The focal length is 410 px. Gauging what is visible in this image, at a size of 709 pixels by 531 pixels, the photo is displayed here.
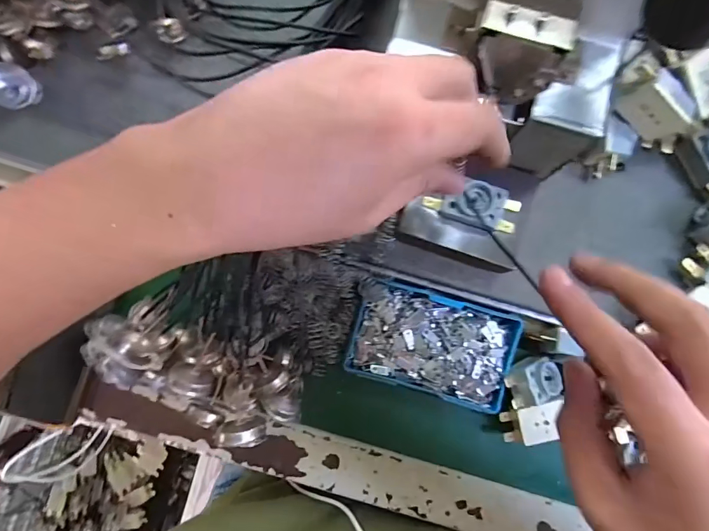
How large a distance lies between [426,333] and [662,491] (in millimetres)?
170

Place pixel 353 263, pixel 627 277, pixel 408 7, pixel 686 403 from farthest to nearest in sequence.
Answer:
pixel 353 263 > pixel 408 7 > pixel 627 277 > pixel 686 403

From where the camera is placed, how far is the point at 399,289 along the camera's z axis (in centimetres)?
29.8

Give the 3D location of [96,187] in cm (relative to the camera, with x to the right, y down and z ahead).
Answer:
(-9.0, -2.7, 14.2)

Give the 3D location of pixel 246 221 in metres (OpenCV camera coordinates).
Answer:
(-0.038, -0.015, 0.143)

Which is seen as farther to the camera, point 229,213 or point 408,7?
point 408,7

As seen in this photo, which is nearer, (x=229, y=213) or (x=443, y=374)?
(x=229, y=213)

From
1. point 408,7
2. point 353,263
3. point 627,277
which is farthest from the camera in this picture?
point 353,263

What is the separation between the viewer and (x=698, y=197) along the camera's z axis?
11.44 inches

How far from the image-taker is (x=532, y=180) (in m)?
0.268

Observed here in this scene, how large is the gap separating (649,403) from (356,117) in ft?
0.453

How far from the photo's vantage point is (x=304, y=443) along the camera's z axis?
0.305 m

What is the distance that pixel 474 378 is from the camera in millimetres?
290

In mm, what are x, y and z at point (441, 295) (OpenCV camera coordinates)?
(64, 22, 297)

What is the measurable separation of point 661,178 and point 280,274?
0.285 meters

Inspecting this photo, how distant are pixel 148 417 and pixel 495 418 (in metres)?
0.258

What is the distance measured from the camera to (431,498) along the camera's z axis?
302mm

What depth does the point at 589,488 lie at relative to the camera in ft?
0.537

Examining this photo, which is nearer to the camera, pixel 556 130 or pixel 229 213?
pixel 229 213

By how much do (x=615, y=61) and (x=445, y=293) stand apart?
0.170m

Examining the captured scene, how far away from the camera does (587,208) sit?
0.979 ft

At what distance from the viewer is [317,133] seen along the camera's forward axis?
13.9 centimetres

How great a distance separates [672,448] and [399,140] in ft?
0.443
